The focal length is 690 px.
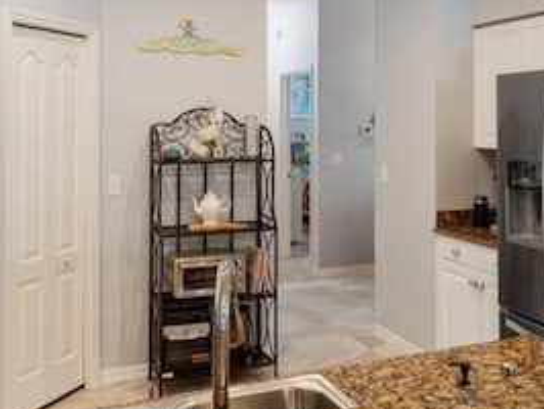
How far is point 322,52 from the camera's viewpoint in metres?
6.69

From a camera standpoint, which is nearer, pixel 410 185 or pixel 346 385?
pixel 346 385

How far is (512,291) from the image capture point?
3203 millimetres

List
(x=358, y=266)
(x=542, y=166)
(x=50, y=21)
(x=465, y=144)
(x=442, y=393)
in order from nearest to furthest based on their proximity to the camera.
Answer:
(x=442, y=393)
(x=542, y=166)
(x=50, y=21)
(x=465, y=144)
(x=358, y=266)

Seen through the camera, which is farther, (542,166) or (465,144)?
(465,144)

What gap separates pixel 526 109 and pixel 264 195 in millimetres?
1826

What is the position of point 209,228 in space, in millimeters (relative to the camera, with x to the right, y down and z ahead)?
(-351, 119, 3998)

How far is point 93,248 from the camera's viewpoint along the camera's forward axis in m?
3.98

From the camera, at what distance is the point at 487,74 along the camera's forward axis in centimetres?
404

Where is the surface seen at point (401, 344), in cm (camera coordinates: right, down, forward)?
(86, 90, 466)

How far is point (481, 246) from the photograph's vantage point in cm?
371

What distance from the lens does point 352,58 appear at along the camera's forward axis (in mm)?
6793

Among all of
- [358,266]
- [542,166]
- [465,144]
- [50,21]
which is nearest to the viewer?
[542,166]

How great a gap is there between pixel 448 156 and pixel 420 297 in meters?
0.91

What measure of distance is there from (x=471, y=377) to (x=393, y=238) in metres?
3.38

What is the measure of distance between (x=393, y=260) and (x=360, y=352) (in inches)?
24.9

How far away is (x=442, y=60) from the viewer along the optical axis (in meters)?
4.10

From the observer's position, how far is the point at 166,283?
13.3 ft

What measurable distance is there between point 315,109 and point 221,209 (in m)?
2.85

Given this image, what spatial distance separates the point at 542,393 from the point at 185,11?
335cm

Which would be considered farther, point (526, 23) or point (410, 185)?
point (410, 185)

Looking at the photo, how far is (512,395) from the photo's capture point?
1228mm

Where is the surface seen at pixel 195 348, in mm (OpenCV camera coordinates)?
(-423, 784, 4012)
